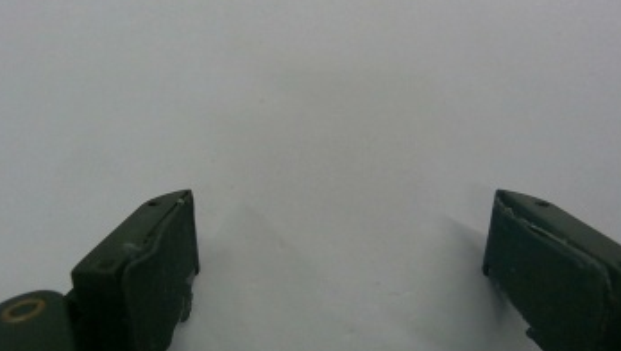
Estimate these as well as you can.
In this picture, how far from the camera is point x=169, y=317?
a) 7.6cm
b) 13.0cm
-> a
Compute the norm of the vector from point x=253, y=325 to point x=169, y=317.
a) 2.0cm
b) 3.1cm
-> b
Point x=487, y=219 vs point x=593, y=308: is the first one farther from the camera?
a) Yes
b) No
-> a
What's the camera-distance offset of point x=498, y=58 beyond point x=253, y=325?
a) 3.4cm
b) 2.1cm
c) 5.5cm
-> c
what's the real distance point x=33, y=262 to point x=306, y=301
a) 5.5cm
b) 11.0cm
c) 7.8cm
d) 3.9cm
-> c
